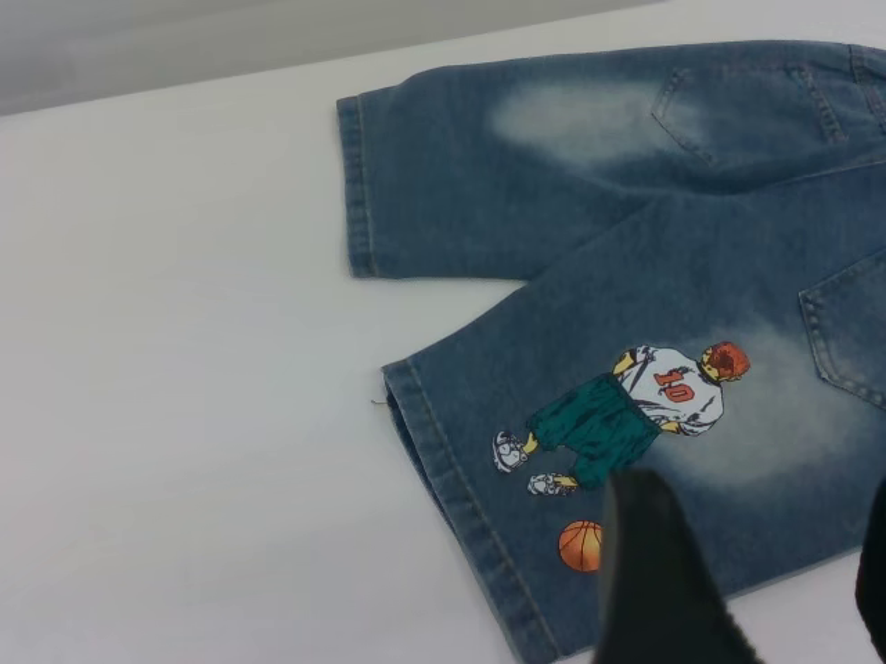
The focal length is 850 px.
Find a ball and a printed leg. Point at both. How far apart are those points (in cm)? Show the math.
Ball: pixel (579, 547), depth ≈ 44.6 cm
Printed leg: pixel (608, 457), depth ≈ 47.5 cm
Gap in the image plane ≈ 4.8 cm
Depth gap = 47.5 − 44.6 = 2.9 cm
Total distance = √(gap in the image plane² + depth gap²) = √(4.8² + 2.9²) = 5.6 cm
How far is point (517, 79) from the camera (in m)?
0.69
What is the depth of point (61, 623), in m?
0.44
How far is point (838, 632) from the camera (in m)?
0.42
